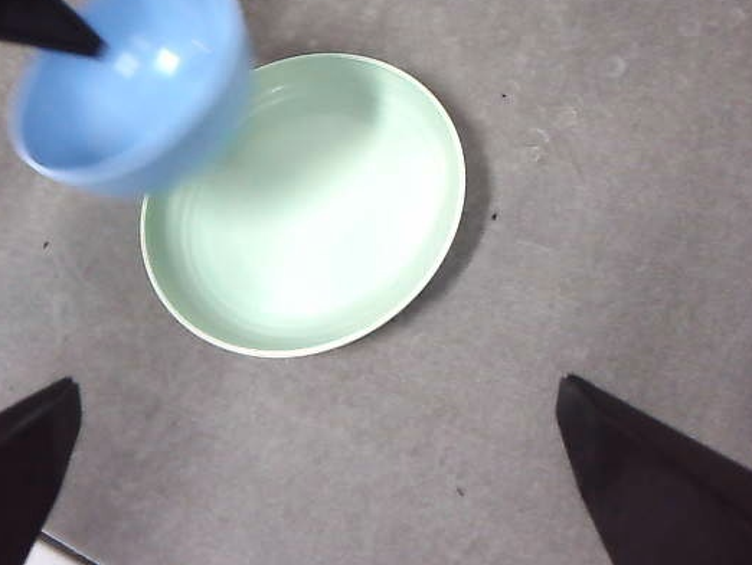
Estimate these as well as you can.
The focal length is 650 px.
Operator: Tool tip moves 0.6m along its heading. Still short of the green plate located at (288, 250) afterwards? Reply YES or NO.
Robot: NO.
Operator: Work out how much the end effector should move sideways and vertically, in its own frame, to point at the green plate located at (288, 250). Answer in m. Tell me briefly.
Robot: Move 0.018m to the left and 0.075m down.
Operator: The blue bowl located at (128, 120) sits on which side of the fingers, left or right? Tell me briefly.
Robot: Should be left.
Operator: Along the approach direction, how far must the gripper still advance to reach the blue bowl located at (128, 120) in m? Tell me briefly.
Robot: 0.298m in the pointing direction.
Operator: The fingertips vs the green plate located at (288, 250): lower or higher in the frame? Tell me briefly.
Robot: The fingertips are lower in the frame.
